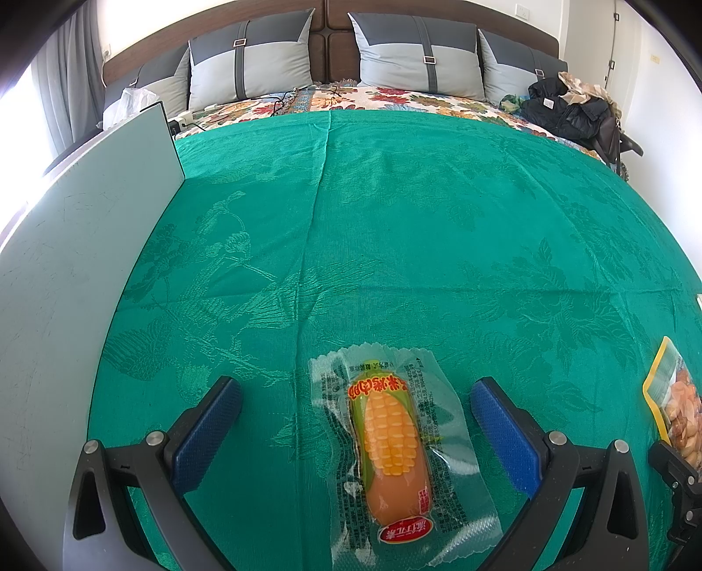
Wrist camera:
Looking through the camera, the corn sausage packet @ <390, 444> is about 8.1 cm away.
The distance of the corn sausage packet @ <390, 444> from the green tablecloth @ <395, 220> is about 14.1 cm.
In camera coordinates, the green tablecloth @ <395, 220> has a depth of 17.6 cm.
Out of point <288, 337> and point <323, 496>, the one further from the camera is point <288, 337>.
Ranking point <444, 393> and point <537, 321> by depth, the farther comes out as point <537, 321>.
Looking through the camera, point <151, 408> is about 9.9 cm away.
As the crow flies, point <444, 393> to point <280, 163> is 24.2 cm.
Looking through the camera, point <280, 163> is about 23.2 cm away.
